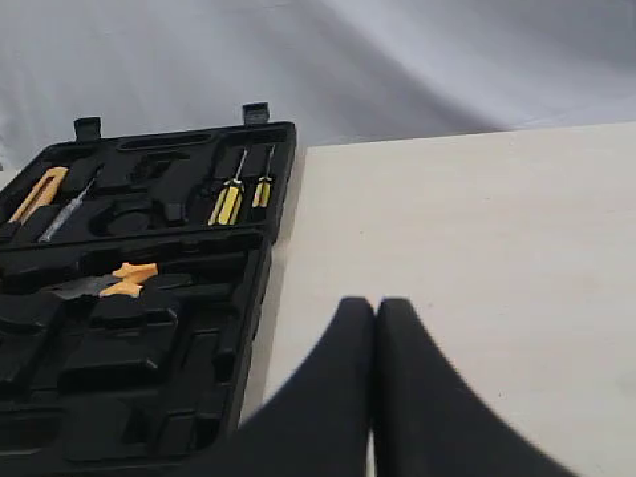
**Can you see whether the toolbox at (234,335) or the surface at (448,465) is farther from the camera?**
the toolbox at (234,335)

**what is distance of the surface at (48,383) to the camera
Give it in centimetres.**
41.3 cm

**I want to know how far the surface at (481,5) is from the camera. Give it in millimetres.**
708 mm

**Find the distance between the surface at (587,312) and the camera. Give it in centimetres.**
42.1 cm

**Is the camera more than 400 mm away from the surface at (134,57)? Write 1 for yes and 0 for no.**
1

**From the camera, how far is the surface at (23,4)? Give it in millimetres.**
753 mm

